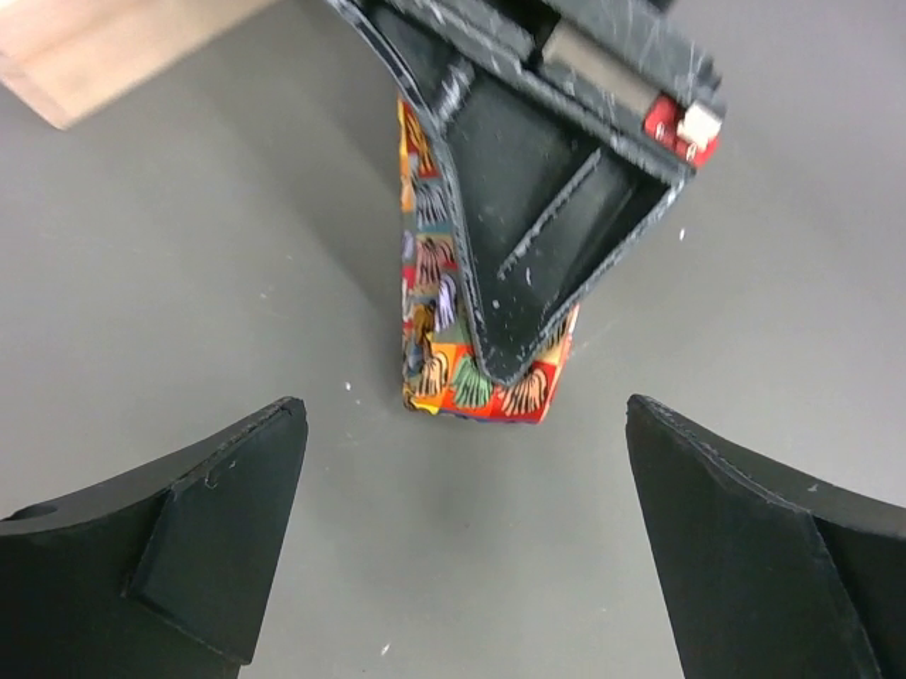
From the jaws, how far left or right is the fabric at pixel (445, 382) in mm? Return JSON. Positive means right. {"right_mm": -6}
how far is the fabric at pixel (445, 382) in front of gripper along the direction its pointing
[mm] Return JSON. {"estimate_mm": 24}
